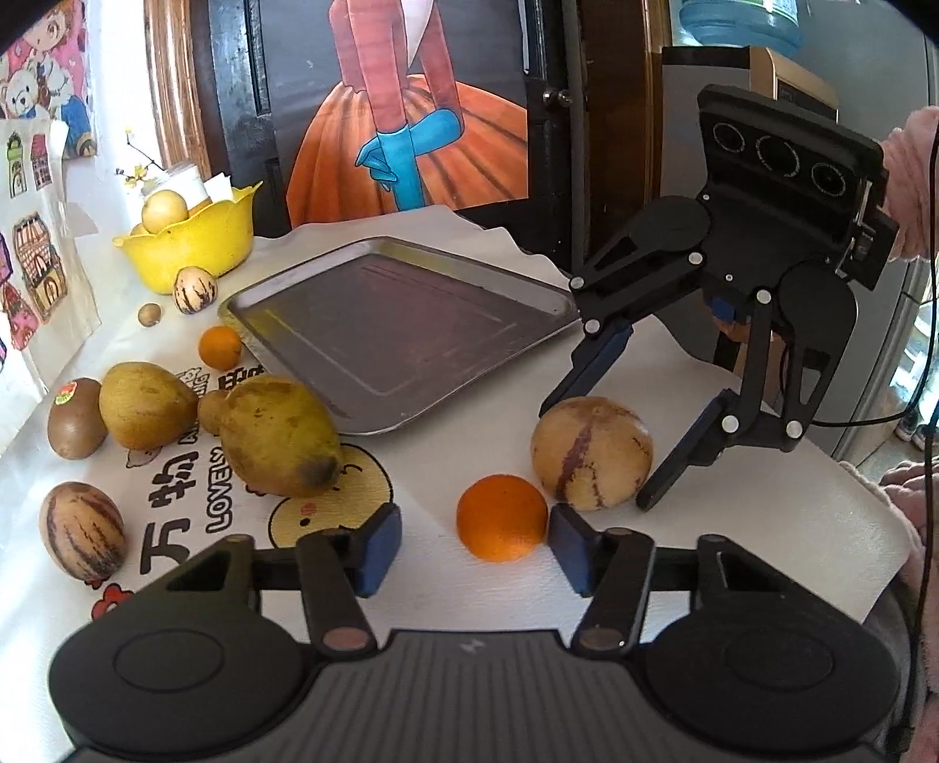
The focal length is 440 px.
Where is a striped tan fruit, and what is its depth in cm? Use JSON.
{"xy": [591, 449], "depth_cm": 15.3}
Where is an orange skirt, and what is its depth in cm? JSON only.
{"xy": [484, 168], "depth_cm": 94.5}
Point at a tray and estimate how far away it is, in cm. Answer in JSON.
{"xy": [386, 327], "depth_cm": 32.2}
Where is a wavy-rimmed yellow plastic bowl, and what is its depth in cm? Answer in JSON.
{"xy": [216, 239], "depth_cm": 43.0}
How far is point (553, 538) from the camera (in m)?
0.139
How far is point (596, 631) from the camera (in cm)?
6.0
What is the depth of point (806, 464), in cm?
18.0
